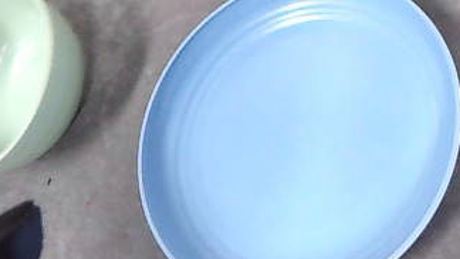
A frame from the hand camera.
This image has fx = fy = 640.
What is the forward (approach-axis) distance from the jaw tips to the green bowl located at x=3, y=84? 36cm
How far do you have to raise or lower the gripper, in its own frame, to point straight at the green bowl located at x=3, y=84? down by 12cm
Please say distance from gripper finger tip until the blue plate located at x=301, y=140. 25cm
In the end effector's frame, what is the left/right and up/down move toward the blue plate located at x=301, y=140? right by 1cm; down by 10cm
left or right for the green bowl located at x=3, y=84 left
